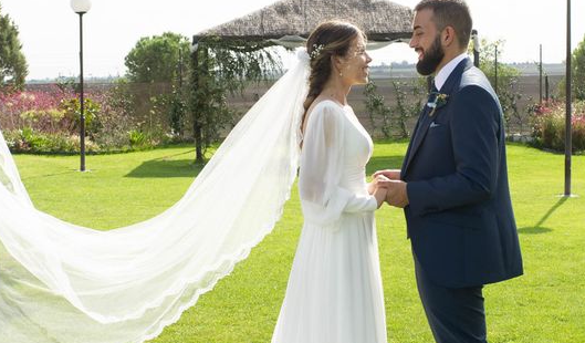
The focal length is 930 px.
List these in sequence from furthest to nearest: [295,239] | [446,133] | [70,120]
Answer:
[70,120], [295,239], [446,133]

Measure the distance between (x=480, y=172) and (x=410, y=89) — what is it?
80.0 ft

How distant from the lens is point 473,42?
2340 cm

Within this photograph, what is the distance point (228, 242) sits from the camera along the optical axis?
496 cm

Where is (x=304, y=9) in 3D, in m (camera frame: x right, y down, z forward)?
(0.29, -3.92, 22.77)

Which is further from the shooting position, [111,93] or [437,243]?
[111,93]

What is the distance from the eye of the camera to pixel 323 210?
14.0ft

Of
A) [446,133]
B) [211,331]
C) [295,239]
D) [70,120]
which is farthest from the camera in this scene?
[70,120]

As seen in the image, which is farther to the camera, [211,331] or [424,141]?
[211,331]

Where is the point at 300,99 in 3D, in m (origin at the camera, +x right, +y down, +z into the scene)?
(0.04, -0.38, 4.94)

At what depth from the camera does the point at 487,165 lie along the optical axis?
3.98 m

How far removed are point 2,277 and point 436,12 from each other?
252 cm

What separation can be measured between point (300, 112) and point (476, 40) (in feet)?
59.5

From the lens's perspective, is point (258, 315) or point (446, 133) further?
point (258, 315)

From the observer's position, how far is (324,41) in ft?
14.4

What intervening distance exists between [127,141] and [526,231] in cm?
1590

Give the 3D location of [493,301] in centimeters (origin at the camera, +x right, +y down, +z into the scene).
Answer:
(169, 109, 786)

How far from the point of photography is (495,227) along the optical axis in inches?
165

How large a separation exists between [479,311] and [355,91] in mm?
30138

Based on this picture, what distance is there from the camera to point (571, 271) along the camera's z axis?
8.98m

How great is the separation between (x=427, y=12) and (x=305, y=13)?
1875 centimetres

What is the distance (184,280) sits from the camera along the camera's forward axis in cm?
484

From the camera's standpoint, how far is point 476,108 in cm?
400
